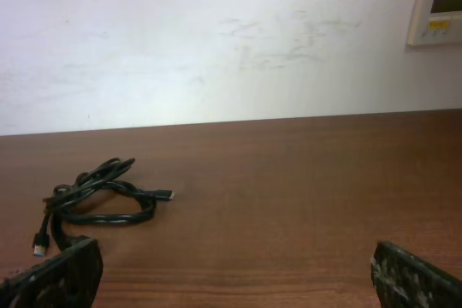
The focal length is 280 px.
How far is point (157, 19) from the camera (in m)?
0.532
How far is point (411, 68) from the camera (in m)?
0.575
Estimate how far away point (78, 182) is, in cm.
40.2
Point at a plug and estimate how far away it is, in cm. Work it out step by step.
Position in the image: (41, 239)
Opposite edges: (41, 233), (41, 256)
Span in pixels = 256 - 233 = 23 px
Actual span ≈ 2.8 cm
Depth = focal length * actual span / span in pixels = 280 * 2.8 / 23 = 34.1 cm
